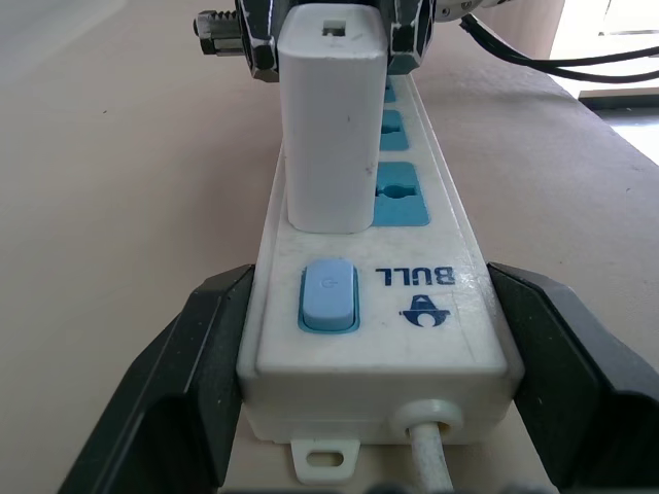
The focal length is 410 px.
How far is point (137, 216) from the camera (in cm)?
16.5
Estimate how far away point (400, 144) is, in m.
0.143
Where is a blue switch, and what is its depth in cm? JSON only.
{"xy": [327, 304], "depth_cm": 8.6}
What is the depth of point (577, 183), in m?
0.171
